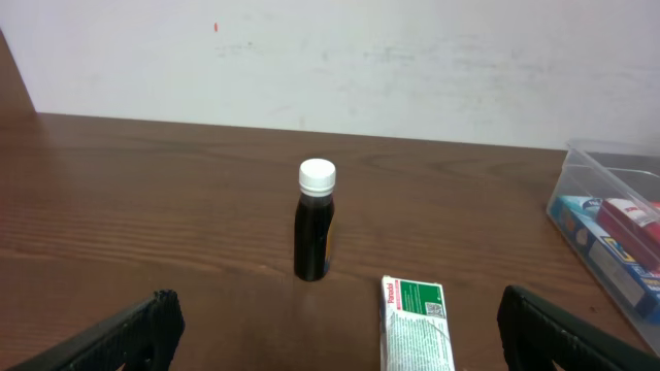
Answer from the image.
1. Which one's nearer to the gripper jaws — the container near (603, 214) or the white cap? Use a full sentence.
The hand is nearer to either the container near (603, 214) or the white cap, and that one is the white cap.
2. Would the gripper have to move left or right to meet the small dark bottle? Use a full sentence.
For alignment with the small dark bottle, the direction of travel is left.
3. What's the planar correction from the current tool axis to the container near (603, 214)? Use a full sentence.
To line the gripper up with the container near (603, 214) in its own frame, it should move 281 millimeters right and 106 millimeters down.
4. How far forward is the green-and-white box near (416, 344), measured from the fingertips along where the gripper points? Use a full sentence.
The along-axis distance from the fingertips to the green-and-white box works out to 90 millimeters.
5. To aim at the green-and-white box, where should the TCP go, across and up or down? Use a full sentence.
Lining up the fingers on the green-and-white box means moving them 59 millimeters right and 130 millimeters down.
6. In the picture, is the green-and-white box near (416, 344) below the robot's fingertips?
Yes.
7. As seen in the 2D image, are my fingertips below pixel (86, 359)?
No.
